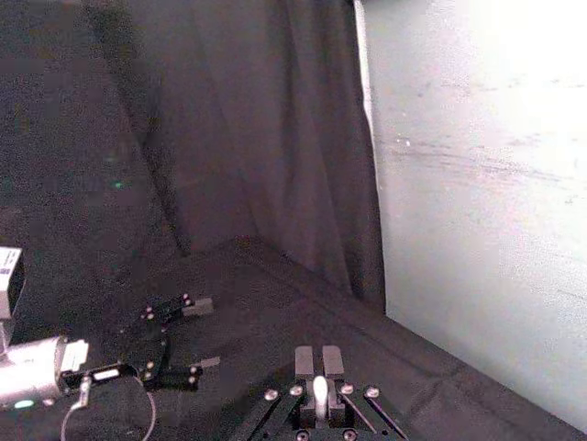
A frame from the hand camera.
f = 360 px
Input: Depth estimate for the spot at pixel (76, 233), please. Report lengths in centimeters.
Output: 71.2
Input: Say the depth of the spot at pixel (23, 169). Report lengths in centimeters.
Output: 64.2
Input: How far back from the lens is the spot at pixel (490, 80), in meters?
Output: 0.581
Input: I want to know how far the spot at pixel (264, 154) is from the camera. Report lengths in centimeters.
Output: 82.6
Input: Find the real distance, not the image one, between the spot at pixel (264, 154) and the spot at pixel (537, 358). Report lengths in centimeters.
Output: 68.5
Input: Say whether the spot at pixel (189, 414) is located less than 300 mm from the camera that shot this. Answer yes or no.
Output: No
